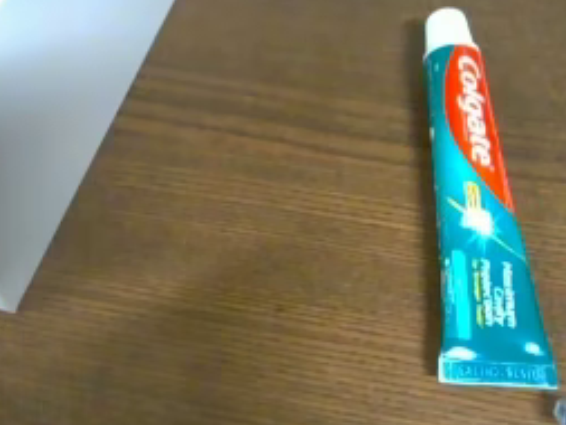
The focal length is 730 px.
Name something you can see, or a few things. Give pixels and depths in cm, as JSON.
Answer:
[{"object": "tube", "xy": [482, 224], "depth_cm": 23.1}]

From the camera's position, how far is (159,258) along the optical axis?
0.787ft

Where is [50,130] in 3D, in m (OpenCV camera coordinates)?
(-0.072, -0.025, 0.221)

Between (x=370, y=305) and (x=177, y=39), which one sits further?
(x=177, y=39)

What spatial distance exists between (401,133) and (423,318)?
0.245 feet

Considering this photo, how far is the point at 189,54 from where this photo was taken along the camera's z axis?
29.3 centimetres

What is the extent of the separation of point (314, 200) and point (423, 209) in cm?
3.8

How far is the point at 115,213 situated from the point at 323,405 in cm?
9.5

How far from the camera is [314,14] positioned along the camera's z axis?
308 millimetres

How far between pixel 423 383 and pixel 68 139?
0.443 ft

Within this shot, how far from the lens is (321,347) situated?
0.22 m

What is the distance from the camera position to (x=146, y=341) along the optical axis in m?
0.22

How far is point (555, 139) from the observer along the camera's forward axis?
0.27 meters

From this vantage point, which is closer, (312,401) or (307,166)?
(312,401)

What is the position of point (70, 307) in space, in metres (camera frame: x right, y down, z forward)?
(-0.067, 0.030, 0.230)

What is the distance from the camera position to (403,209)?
253mm

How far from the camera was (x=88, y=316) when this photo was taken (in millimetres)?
228

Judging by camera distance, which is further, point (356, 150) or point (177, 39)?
point (177, 39)
